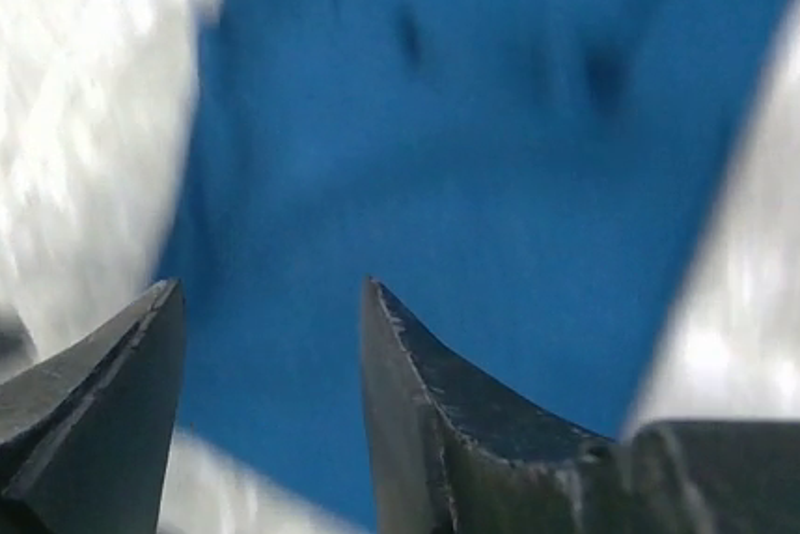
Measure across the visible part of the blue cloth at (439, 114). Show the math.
True size ≈ 22.4 cm
Opposite edges: (200, 72), (722, 164)
Size in the image = √((722 − 200)² + (164 − 72)²) = 530 px
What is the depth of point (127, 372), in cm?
10.2
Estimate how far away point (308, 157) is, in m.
0.317
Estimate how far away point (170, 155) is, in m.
0.371
